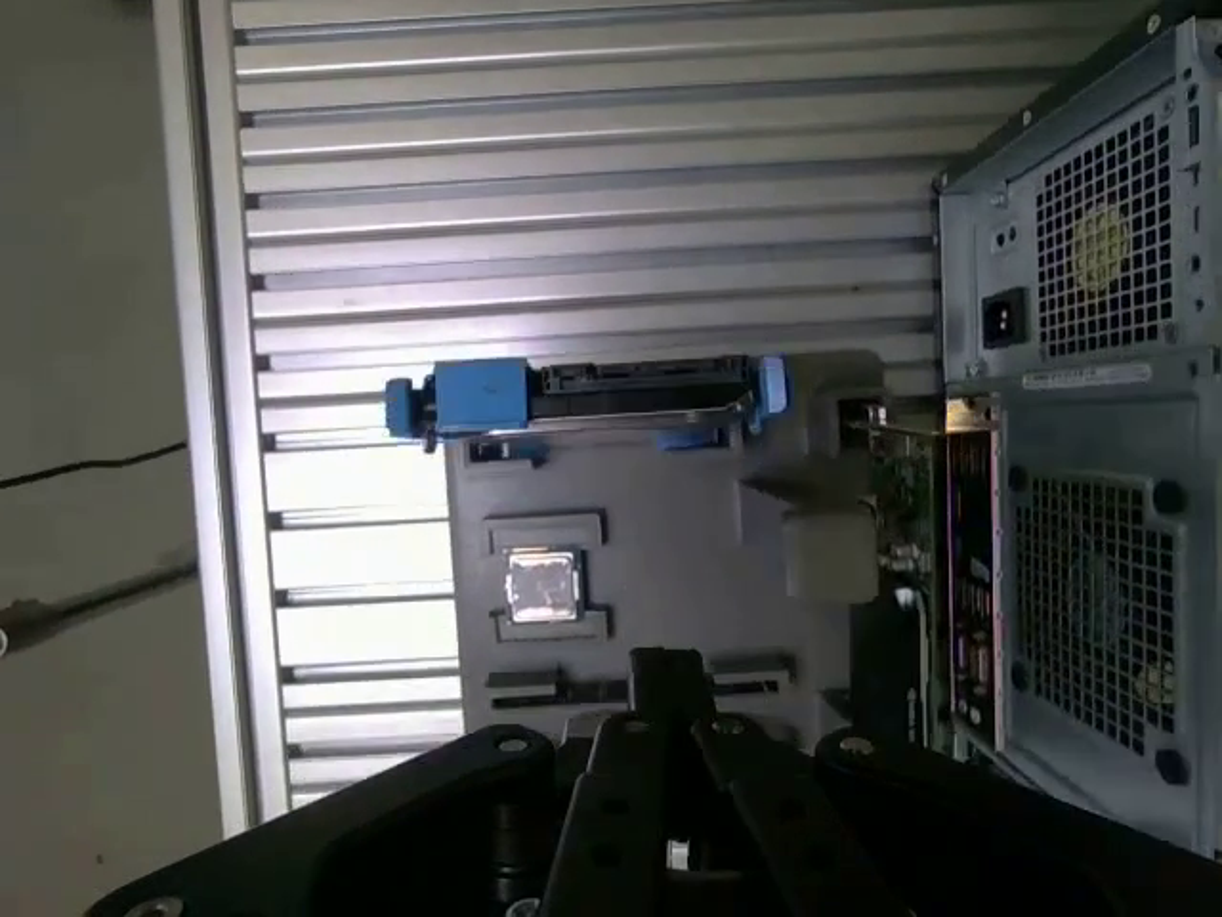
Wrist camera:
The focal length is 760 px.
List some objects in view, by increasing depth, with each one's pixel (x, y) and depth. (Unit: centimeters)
- gray metal computer case: [1079, 243]; 28.2 cm
- green circuit board: [907, 469]; 30.7 cm
- silver CPU chip: [541, 585]; 36.0 cm

